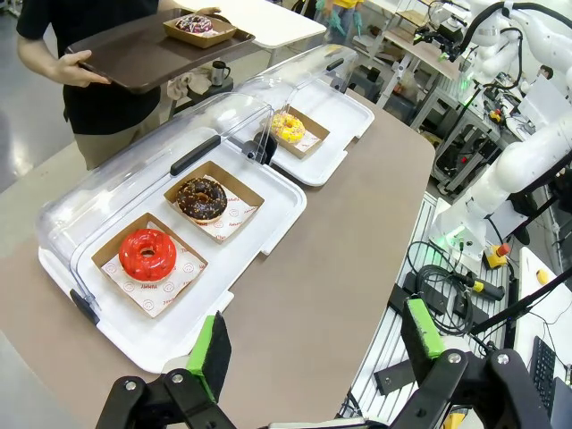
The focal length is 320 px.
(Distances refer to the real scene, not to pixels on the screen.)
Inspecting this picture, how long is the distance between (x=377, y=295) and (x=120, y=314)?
46.7 cm

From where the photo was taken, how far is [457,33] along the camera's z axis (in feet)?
2.463

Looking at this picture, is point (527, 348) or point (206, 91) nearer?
point (527, 348)

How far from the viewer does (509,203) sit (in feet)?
6.145

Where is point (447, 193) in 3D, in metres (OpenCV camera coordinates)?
(1.355, -0.215, 2.475)

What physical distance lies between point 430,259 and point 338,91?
0.602 m

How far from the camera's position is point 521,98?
211.9 centimetres

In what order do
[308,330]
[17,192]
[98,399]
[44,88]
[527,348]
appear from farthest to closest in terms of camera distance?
1. [44,88]
2. [17,192]
3. [527,348]
4. [308,330]
5. [98,399]

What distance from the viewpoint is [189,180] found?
0.595 meters

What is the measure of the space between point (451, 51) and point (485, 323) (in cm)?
76.3

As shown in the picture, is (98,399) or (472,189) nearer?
(98,399)

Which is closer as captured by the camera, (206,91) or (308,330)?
(308,330)

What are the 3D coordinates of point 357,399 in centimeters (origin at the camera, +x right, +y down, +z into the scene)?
(15.4, 38.9, 61.0)

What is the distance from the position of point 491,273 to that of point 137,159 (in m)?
1.118

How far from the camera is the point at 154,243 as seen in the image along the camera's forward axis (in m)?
0.484

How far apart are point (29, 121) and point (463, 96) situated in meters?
3.087

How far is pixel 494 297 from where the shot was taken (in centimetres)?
88.2

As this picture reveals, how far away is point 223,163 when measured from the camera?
654 mm

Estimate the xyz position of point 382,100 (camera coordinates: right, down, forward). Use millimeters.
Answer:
(686, -836, 2106)

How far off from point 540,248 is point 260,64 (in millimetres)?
3388

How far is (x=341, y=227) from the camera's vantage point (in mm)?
679

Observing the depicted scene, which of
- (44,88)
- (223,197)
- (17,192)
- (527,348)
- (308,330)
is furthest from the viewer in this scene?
(44,88)

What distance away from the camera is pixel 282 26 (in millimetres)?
1310
